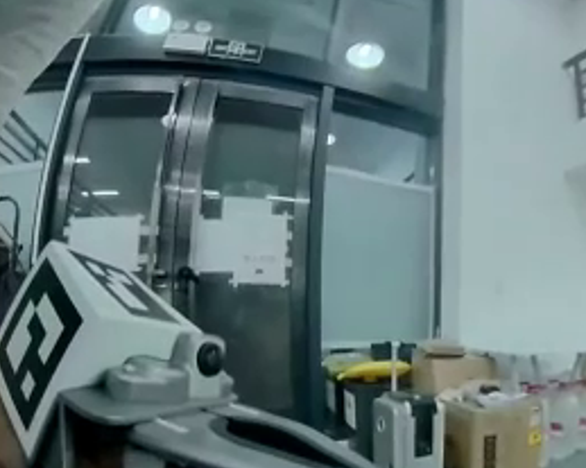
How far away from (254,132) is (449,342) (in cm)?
188.8

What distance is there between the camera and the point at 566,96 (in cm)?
281.9

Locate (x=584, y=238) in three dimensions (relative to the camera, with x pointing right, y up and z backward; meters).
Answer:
(2.623, 0.174, -2.481)

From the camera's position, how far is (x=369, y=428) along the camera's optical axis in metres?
1.765

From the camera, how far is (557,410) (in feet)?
4.803

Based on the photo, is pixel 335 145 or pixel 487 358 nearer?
pixel 487 358

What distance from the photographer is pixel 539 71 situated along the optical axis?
2807 mm

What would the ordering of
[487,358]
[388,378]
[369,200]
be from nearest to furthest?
[487,358], [388,378], [369,200]

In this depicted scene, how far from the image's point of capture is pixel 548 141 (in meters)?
2.618

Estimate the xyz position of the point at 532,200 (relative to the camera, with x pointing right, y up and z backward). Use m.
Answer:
(1.876, 0.419, -2.430)

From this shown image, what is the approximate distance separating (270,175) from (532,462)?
240.2 cm

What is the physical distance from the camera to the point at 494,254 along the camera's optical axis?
7.378 feet

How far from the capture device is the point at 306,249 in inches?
93.18

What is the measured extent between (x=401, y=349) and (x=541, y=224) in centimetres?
161.7

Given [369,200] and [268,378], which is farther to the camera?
[369,200]

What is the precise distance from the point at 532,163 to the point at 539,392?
6.502ft

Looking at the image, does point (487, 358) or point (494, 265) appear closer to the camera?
point (487, 358)

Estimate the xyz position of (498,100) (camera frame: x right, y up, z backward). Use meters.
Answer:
(1.550, 1.239, -2.600)

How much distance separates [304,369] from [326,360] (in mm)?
223

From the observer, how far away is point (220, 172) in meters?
2.414

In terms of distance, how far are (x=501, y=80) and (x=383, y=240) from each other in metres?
1.783

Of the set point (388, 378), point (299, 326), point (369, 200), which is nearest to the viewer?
point (388, 378)

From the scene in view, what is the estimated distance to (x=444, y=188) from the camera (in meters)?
2.514
